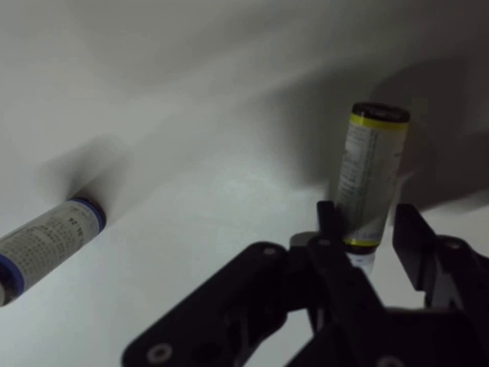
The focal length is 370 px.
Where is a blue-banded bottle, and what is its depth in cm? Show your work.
Pixel: (43, 242)
Edges: (11, 232), (43, 278)
Size in pixels = √((43 − 11)² + (278 − 232)²) = 56 px
Physical size ≈ 2.4 cm
Distance from the camera = focal length × physical size / size in pixels = 370 × 2.4 / 56 = 15.9 cm
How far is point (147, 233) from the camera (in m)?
0.200
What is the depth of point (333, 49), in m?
0.159
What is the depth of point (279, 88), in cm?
16.7
